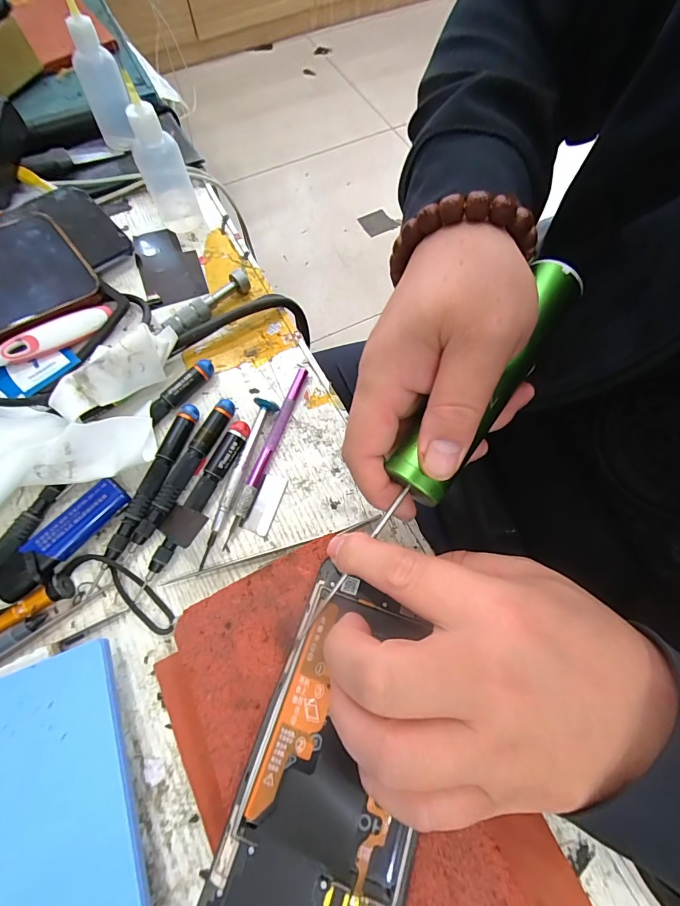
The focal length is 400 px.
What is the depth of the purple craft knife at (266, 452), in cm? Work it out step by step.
Edges: (304, 367), (224, 551)
Real size across the line of sight: about 13.4 cm
Size in the image = sqrt((304 - 224)^2 + (551 - 367)^2) = 201 px
Depth = focal length * real size / size in the image = 400 * 13.4 / 201 = 26.7 cm
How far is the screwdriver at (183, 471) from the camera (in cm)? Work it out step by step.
Edges: (231, 400), (135, 544)
Real size across the line of sight: about 11.1 cm
Size in the image = sqrt((231 - 135)^2 + (544 - 400)^2) = 173 px
Depth = focal length * real size / size in the image = 400 * 11.1 / 173 = 25.7 cm
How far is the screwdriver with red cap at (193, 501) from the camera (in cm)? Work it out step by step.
Edges: (249, 429), (147, 573)
Real size across the line of sight: about 11.1 cm
Size in the image = sqrt((249 - 147)^2 + (573 - 429)^2) = 176 px
Depth = focal length * real size / size in the image = 400 * 11.1 / 176 = 25.2 cm
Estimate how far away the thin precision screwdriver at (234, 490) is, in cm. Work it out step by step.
Edges: (275, 404), (199, 570)
Real size across the line of sight: about 11.7 cm
Size in the image = sqrt((275 - 199)^2 + (570 - 404)^2) = 183 px
Depth = focal length * real size / size in the image = 400 * 11.7 / 183 = 25.6 cm
